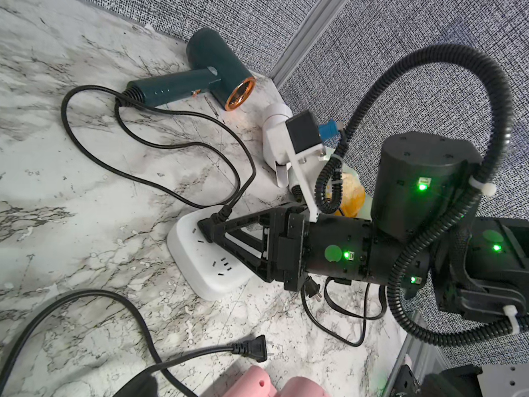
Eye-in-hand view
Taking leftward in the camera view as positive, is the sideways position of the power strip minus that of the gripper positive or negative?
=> positive
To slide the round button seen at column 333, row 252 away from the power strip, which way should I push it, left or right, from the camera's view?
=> right
